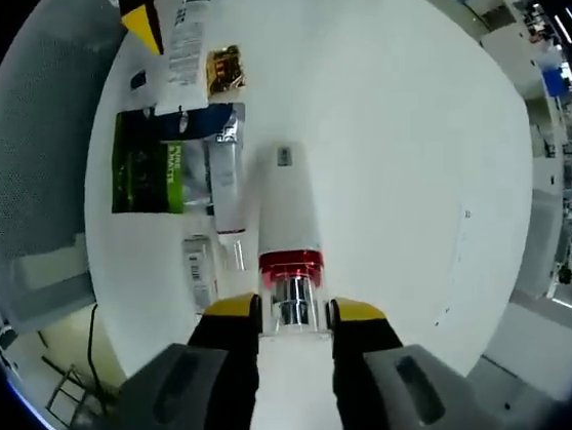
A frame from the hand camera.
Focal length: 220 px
Of the point at (247, 198) and the point at (276, 183), the one nearer the lens is the point at (276, 183).
The estimated distance from the point at (289, 220) to the point at (276, 183) is 3.8 cm.
The distance between the lens and the point at (122, 249) is 19.9 cm.
The distance separating the point at (143, 258) and the point at (122, 249) is roughly 3.0 cm.
As far as I can tell, the point at (289, 220) is 14.0 cm from the camera.
